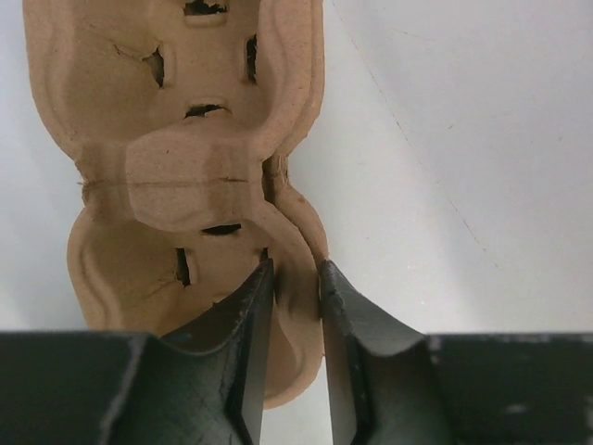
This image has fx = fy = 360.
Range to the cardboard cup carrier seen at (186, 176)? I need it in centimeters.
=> Roughly 13.8 cm.
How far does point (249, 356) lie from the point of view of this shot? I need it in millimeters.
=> 79 mm.
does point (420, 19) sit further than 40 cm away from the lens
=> no
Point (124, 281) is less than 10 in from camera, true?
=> yes
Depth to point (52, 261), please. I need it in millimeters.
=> That's 232 mm.
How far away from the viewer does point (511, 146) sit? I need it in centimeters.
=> That's 19.4 cm.
